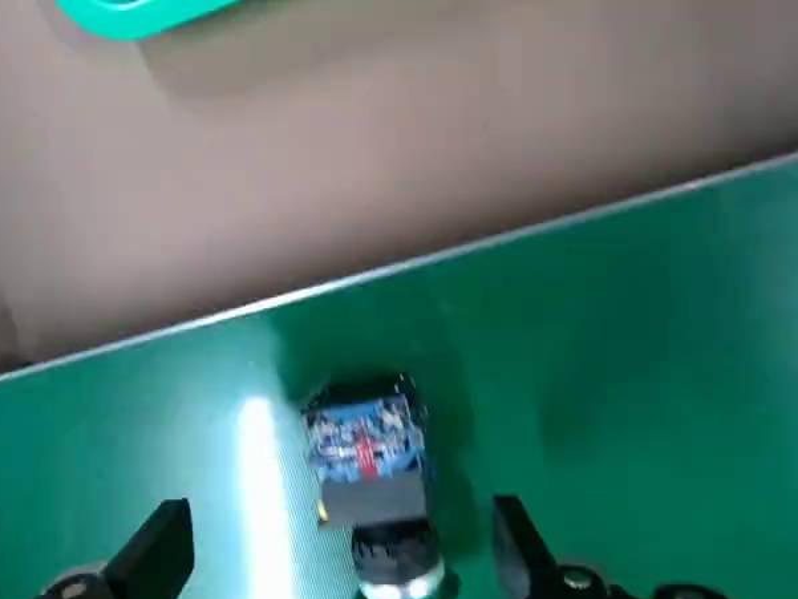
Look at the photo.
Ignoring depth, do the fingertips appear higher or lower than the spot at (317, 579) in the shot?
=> higher
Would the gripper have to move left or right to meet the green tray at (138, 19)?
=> left
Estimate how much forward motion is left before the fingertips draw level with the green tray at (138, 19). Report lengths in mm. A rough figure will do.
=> 68
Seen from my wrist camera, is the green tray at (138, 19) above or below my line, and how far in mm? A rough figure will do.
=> up by 169
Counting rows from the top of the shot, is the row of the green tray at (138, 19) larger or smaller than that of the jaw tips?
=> smaller
